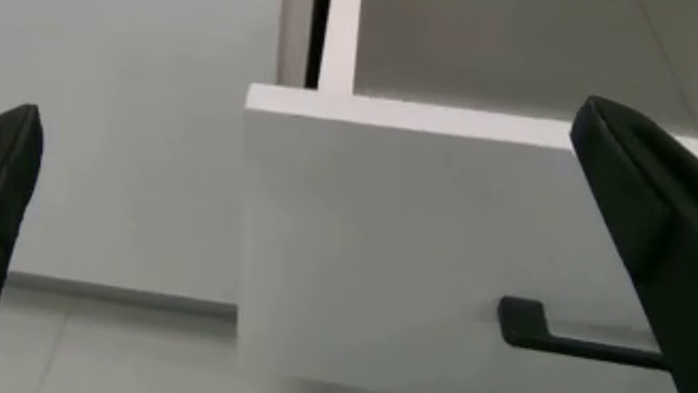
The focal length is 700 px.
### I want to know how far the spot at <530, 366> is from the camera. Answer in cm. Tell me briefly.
Somewhere near 38.5 cm.

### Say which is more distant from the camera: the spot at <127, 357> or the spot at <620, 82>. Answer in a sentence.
That's the spot at <127, 357>.

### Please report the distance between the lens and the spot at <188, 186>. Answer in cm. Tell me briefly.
Maybe 55.3 cm.

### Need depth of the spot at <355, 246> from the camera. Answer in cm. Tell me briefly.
Somewhere near 31.9 cm.

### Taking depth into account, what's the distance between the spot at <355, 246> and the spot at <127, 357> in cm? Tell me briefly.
About 49.2 cm.

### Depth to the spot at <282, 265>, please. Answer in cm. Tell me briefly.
Maybe 33.0 cm.

